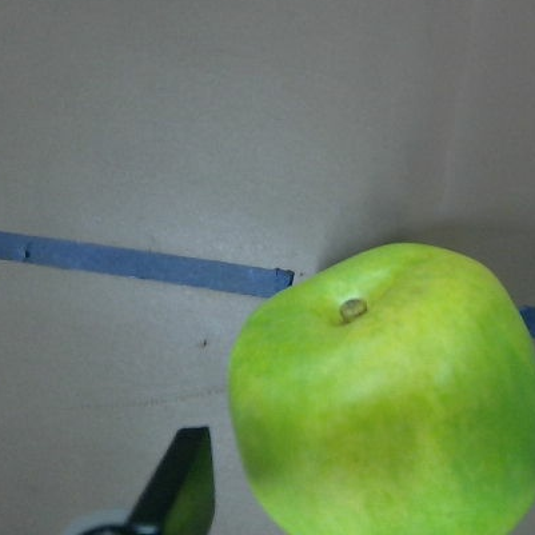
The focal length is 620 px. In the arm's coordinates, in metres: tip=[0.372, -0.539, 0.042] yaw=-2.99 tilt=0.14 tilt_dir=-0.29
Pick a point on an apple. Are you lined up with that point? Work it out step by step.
Apple: at (391, 408)
Spot straight below the gripper: (396, 438)
Gap right in the picture ~ 0.001 m
Gap up in the picture ~ 0.020 m
Picture right, in the arm's axes = (cos(yaw), sin(yaw)) = (cos(-2.99), sin(-2.99)) = (-0.989, -0.151)
Picture up, in the arm's axes = (-sin(yaw), cos(yaw)) = (0.151, -0.989)
Move = gap right * picture right + gap up * picture up = 0.001 * (-0.989, -0.151) + 0.020 * (0.151, -0.989) = (0.002, -0.020) m
Target = tip + move = (0.372, -0.539) + (0.002, -0.020) = (0.374, -0.559) m
Length of the move = sqrt(0.002**2 + (-0.020)**2) = 0.02010 m
Lined up (within 0.02 m)? 0.02010 >= 0.02, so no
